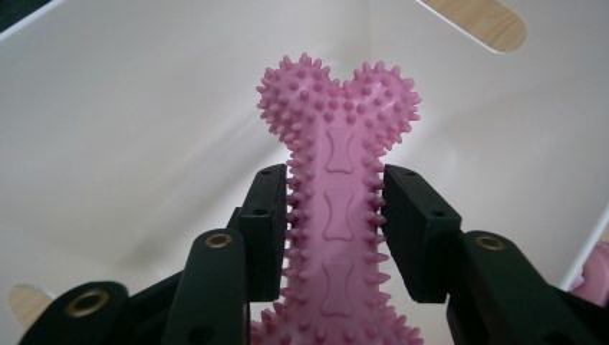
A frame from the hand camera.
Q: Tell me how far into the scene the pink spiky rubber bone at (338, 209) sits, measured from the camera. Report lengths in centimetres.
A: 7.9 centimetres
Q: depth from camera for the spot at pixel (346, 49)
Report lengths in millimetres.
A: 257 millimetres
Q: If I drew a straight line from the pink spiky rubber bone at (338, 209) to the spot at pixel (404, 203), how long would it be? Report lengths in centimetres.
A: 1.7 centimetres
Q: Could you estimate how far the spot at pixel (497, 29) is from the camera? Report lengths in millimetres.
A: 172 millimetres
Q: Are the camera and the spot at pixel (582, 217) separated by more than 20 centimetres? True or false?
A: false
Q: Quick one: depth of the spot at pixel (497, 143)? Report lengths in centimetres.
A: 20.5 centimetres
